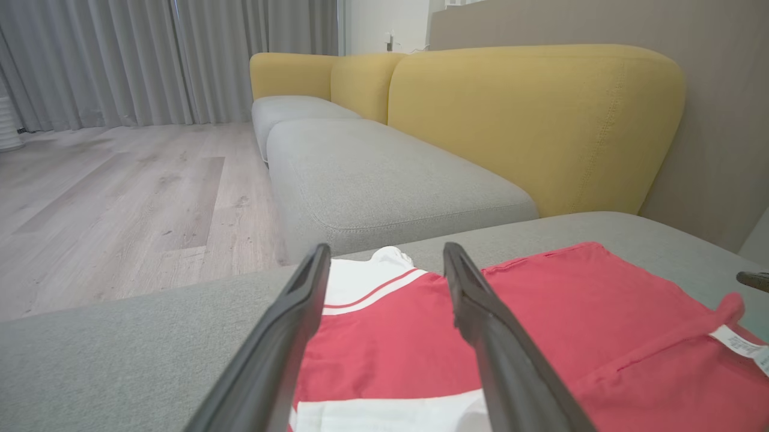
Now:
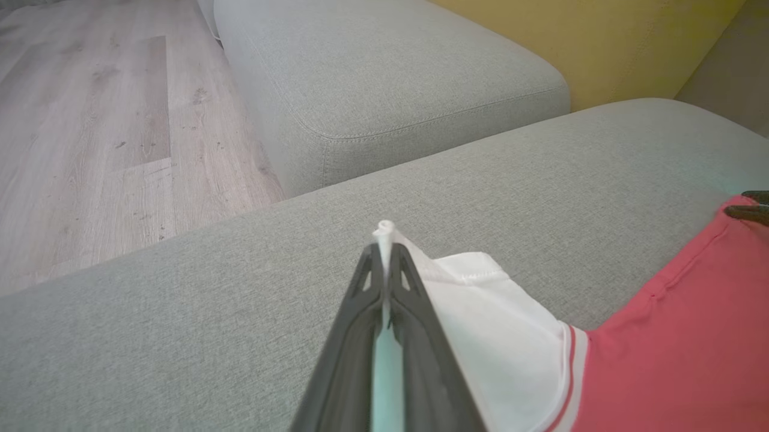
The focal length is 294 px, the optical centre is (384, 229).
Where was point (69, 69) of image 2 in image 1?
[142, 173]
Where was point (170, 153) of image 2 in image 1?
[206, 243]
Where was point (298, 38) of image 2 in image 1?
[324, 162]
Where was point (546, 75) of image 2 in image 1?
[513, 194]
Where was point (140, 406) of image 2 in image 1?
[155, 371]
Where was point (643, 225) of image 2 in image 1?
[558, 290]
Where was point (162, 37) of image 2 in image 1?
[222, 157]
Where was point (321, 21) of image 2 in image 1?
[343, 153]
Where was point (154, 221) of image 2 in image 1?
hidden
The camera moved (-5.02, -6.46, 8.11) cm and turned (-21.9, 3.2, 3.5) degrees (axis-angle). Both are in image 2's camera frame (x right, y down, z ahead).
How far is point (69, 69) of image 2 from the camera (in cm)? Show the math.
Match in image 1: (142, 173)
Lens distortion: too large to triangulate
Depth ≈ 126.8 cm
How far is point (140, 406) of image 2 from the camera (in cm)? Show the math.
Match in image 1: (155, 371)
Lens distortion: too large to triangulate
Depth ≈ 15.4 cm
